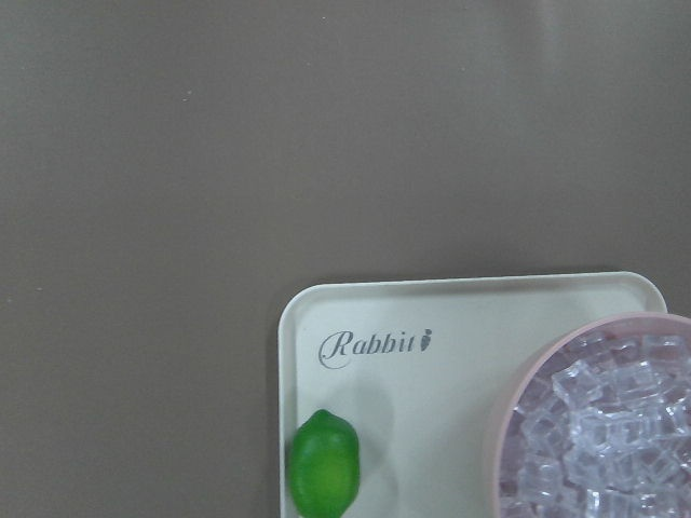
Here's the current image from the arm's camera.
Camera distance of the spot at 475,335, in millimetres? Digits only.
392
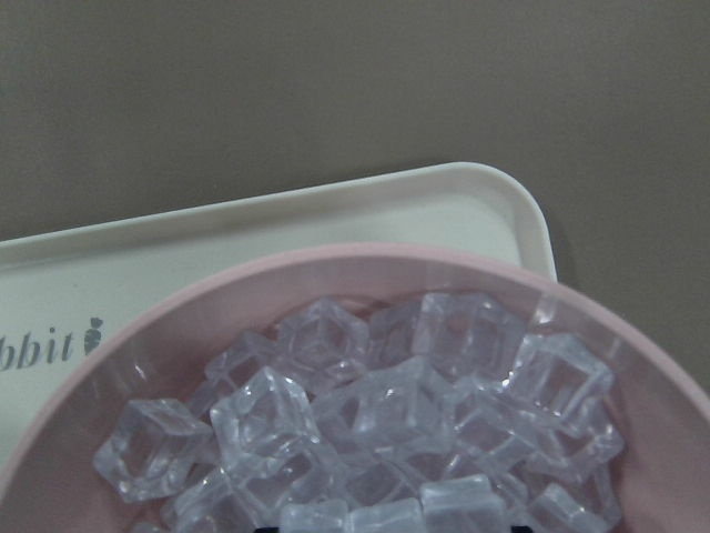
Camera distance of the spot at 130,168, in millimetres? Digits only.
227
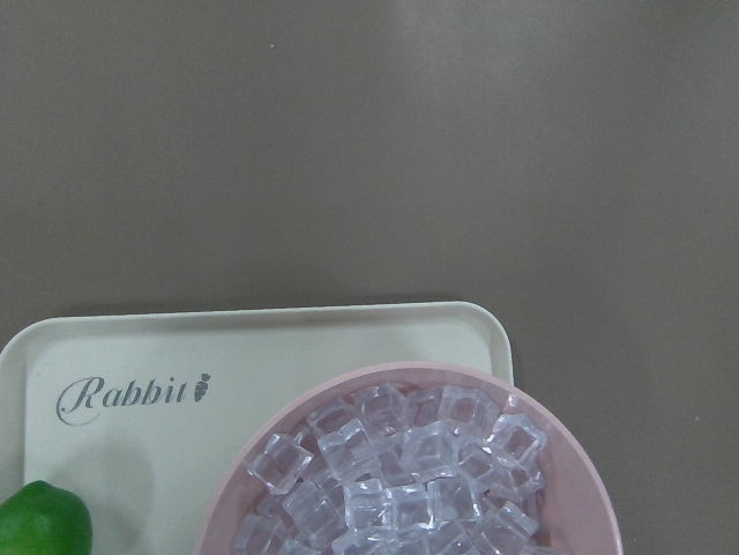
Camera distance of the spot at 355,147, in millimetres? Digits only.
364
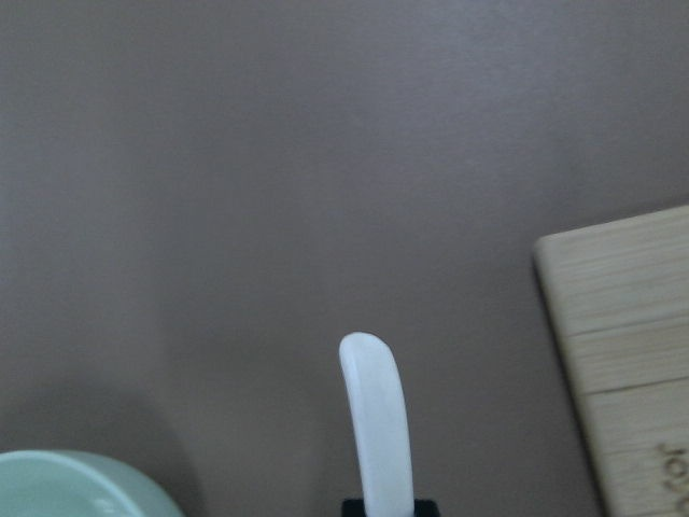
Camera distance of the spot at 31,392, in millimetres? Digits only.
264
